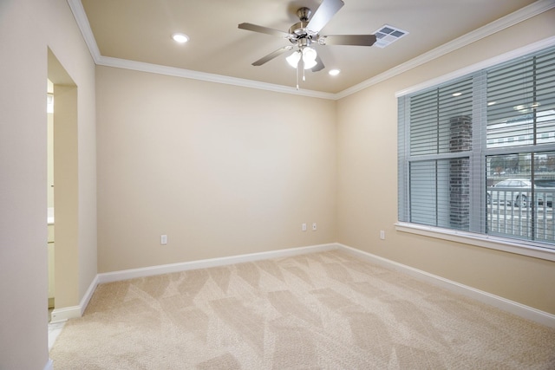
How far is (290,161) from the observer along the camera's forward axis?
453 centimetres

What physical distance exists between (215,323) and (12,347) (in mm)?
1395

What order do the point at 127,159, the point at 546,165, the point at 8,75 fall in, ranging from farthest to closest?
the point at 127,159 > the point at 546,165 > the point at 8,75

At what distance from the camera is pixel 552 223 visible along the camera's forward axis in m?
2.38

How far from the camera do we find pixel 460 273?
3.00 metres

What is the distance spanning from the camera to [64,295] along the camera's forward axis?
248 cm

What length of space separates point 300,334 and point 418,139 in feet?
9.27

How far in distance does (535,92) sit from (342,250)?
10.7ft

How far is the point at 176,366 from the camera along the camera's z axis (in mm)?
1865

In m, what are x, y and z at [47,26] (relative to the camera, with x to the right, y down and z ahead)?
(-1.53, -1.05, 1.79)

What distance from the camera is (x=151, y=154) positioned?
3.59m

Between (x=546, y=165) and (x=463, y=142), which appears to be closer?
(x=546, y=165)

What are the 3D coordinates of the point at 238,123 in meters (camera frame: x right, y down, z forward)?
(-0.59, -0.94, 4.11)

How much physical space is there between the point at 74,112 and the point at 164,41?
119cm

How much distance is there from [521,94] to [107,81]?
4522 mm

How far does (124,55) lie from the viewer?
3.25 metres

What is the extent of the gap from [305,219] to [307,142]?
1.34 meters

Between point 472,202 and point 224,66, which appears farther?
point 224,66

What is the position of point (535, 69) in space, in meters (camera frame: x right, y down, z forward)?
(2.35, -1.05, 2.45)

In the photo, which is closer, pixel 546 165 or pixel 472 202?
pixel 546 165

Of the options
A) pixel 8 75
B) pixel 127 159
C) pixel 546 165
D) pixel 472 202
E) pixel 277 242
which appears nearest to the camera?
pixel 8 75

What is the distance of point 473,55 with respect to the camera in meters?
2.86

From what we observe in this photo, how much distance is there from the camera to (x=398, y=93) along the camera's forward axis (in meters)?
3.69
